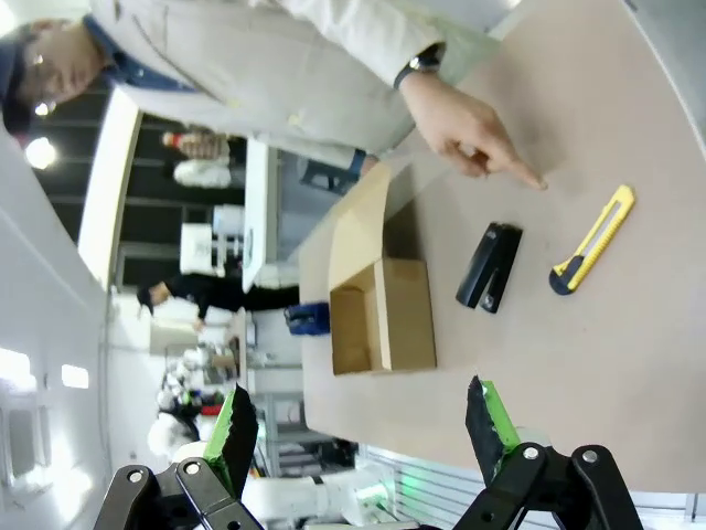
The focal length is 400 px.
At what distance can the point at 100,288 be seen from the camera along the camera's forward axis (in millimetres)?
5143

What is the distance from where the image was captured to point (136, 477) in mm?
85

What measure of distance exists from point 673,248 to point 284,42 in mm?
624

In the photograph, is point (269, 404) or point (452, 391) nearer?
point (452, 391)

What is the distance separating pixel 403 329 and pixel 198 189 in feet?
23.721

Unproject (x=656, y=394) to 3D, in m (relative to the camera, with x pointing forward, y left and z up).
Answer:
(0.291, -0.288, -0.113)

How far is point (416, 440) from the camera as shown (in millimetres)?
666

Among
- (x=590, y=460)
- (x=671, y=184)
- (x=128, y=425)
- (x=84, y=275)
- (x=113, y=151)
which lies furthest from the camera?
(x=113, y=151)

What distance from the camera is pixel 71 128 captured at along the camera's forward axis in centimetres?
569.1

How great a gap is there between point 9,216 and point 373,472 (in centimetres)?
287.5

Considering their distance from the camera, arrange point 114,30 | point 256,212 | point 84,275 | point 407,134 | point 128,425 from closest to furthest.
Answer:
point 114,30 → point 407,134 → point 256,212 → point 84,275 → point 128,425

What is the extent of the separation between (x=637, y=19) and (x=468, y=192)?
0.354m

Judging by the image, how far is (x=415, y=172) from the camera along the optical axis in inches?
28.18

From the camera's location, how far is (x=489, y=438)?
0.365ft

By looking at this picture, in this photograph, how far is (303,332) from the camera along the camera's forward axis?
1.045m

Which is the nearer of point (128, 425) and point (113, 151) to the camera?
point (128, 425)

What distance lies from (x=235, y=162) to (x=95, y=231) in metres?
2.665

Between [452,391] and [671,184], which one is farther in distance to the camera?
[452,391]

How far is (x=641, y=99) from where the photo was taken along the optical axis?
0.308m

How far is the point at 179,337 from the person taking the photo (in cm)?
601.7

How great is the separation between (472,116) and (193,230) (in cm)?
537.2

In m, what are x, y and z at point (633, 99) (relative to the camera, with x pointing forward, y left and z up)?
(0.317, -0.292, 0.182)

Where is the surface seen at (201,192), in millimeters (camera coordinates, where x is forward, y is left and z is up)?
(7012, 2825, 1530)
